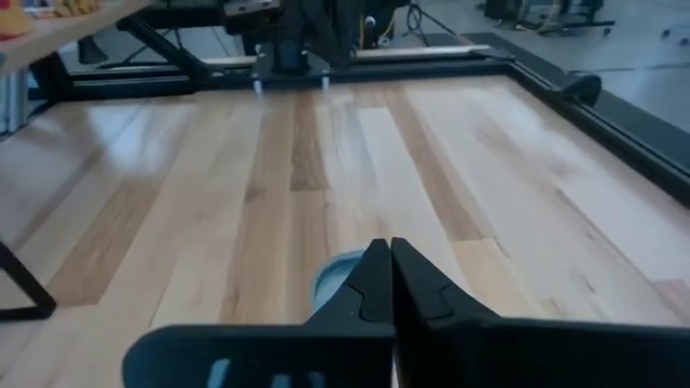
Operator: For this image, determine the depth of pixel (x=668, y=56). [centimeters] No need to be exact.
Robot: 315 centimeters
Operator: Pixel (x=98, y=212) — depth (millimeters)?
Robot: 326 millimeters
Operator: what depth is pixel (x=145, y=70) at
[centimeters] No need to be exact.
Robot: 57 centimeters
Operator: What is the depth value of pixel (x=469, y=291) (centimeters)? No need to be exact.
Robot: 25 centimeters
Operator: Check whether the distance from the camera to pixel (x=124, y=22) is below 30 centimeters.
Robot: No
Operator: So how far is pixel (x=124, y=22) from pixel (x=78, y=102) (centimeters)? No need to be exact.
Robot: 16 centimeters
